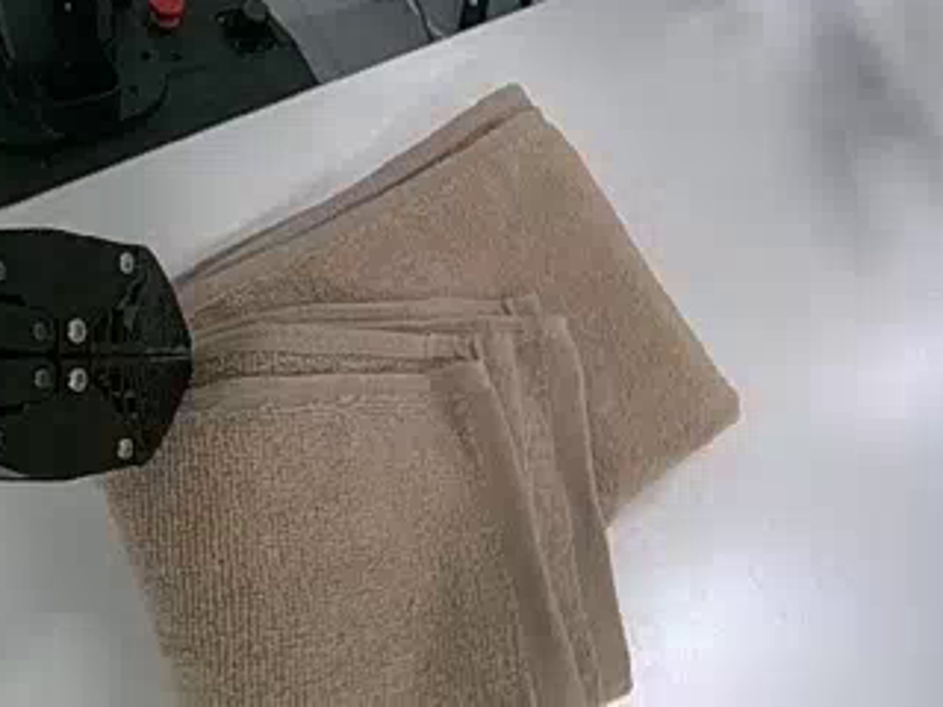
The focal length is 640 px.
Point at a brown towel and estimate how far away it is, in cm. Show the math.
Location: (322, 514)
Edge pixels: (133, 559), (533, 532)
Span in pixels = sqrt((533 - 133)^2 + (559 - 532)^2) = 401 px
True span ≈ 14.7 cm
Distance = focal length * true span / span in pixels = 640 * 14.7 / 401 = 23.5 cm
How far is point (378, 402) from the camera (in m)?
0.243
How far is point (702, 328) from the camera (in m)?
0.340
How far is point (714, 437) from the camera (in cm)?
31.8
